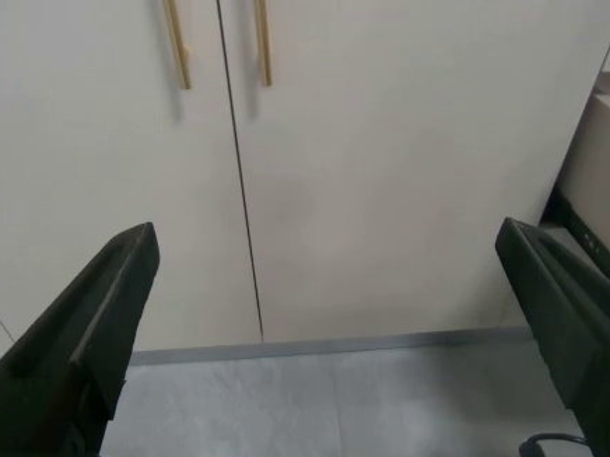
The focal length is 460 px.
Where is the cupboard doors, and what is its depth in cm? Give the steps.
Pixel: (382, 167)
Opposite edges: (242, 170), (554, 170)
Span in pixels = 554 - 242 = 312 px
Actual span: about 38.9 cm
Depth = focal length * actual span / span in pixels = 460 * 38.9 / 312 = 57.4 cm
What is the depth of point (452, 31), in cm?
44.7
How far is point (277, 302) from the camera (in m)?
0.696
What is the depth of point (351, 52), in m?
0.453
